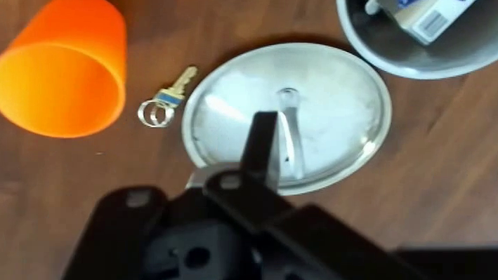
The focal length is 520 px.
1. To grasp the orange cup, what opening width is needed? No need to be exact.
~10 cm
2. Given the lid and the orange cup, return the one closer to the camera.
the orange cup
